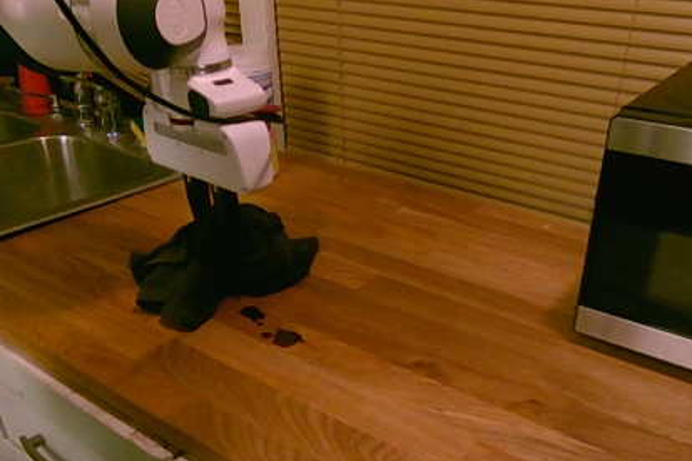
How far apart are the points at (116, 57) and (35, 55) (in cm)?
8.6
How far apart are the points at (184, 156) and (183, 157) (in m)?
0.005
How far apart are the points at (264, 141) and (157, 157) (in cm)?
18.2
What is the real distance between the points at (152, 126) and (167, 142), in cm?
3.1
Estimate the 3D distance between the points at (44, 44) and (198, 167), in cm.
18.9
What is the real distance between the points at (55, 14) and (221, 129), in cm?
16.5
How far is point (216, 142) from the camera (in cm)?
67.7
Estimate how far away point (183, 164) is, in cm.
73.8
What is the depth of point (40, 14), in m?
0.557
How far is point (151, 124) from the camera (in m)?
0.755
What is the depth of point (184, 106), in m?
0.654
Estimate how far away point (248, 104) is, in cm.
64.6
